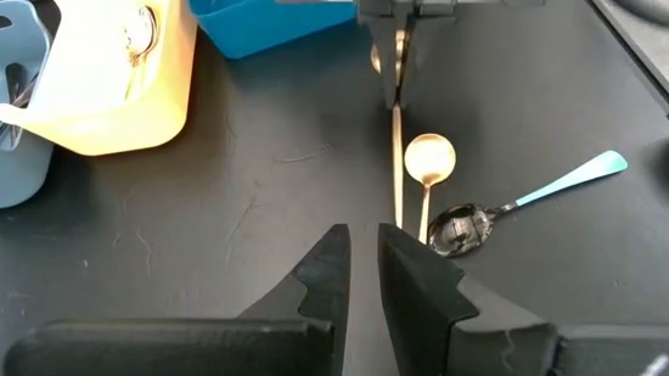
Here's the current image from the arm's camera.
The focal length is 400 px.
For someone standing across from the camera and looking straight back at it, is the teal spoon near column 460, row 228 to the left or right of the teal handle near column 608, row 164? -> right
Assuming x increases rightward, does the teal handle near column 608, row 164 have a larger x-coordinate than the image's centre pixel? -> yes
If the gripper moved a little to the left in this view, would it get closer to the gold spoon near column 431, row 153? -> no
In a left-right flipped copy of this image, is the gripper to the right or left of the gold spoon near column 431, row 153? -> right
